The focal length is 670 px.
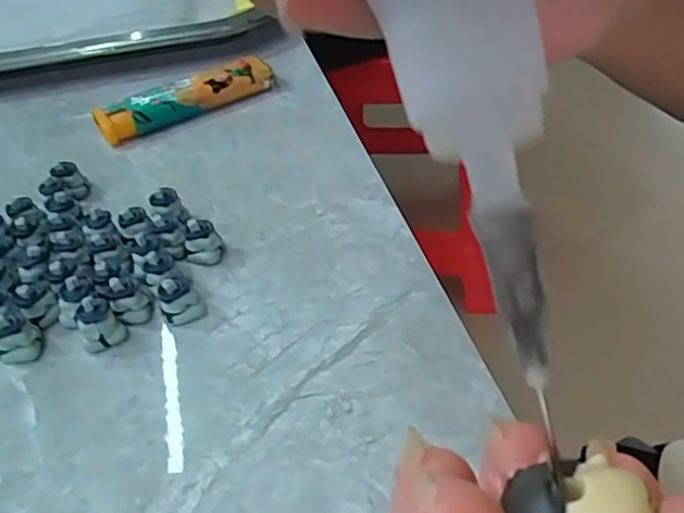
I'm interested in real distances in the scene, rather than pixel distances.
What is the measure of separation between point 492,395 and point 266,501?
0.202ft

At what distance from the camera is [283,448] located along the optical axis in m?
0.164

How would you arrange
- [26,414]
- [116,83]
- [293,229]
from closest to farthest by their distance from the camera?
[26,414] < [293,229] < [116,83]

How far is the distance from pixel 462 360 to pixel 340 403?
35mm

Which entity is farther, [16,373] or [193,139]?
[193,139]

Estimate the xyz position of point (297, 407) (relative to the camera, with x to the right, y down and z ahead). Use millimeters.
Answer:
(-11, 39, 173)

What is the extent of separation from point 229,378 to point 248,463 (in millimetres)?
27

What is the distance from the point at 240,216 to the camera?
0.236 metres

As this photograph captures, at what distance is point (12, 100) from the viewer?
319 millimetres

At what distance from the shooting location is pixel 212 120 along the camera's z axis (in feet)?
0.944

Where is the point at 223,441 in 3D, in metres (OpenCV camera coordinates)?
(-0.029, 0.046, 0.167)

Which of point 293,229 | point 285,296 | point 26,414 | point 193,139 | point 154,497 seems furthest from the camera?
point 193,139

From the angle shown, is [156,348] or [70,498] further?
[156,348]

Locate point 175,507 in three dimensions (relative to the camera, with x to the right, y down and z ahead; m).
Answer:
(-0.038, 0.057, 0.154)

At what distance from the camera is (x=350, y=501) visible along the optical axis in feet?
0.499

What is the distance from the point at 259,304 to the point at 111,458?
0.060m

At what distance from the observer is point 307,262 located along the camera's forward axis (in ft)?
0.706

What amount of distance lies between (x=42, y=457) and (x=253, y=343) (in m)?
0.060

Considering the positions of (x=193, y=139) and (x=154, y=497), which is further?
(x=193, y=139)

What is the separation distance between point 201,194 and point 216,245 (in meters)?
0.039

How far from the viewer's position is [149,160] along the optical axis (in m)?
0.267

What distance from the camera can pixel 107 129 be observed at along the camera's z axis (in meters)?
0.276

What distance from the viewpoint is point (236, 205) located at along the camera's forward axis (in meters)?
0.241
